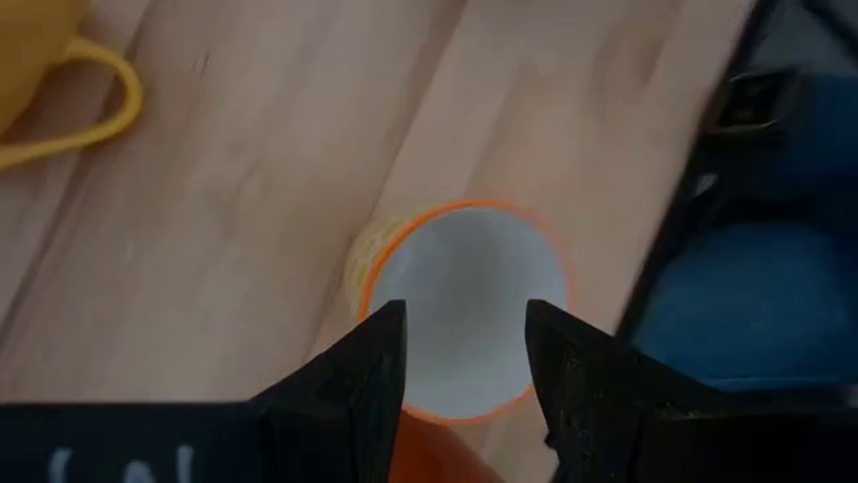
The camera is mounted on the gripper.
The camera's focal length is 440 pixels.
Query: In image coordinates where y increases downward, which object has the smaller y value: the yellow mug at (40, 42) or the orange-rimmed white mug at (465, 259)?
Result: the yellow mug
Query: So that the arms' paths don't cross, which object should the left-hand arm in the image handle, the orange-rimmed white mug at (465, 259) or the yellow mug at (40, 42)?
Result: the yellow mug
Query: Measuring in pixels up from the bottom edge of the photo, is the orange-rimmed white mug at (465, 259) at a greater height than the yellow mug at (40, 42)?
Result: no
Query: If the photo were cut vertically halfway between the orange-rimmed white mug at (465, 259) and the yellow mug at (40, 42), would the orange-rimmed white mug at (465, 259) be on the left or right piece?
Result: right
